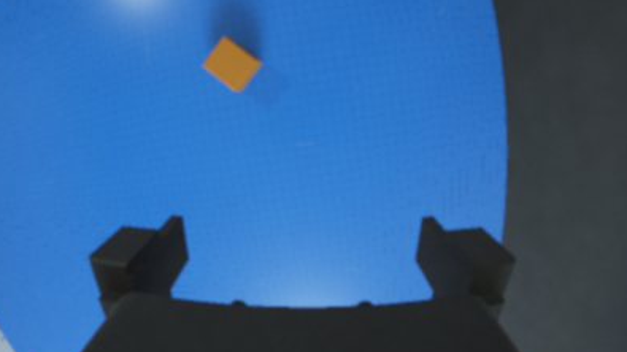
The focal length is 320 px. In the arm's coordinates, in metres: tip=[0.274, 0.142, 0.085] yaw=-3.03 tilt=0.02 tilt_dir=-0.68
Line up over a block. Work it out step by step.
Block: pixel (232, 64)
Where the gripper would land: (304, 153)
Offset right in the picture ≈ -0.061 m
Offset up in the picture ≈ 0.084 m
Picture right, in the arm's axes = (cos(yaw), sin(yaw)) = (cos(-3.03), sin(-3.03)) = (-0.994, -0.111)
Picture up, in the arm's axes = (-sin(yaw), cos(yaw)) = (0.111, -0.994)
Move = offset right × picture right + offset up × picture up = -0.061 × (-0.994, -0.111) + 0.084 × (0.111, -0.994) = (0.070, -0.077) m
Target = tip + move = (0.274, 0.142) + (0.070, -0.077) = (0.344, 0.065) m
Distance to move = √(0.070² + (-0.077)²) = 0.104 m
Lined up to begin with (within 0.02 m)? 0.104 ≥ 0.02, so no
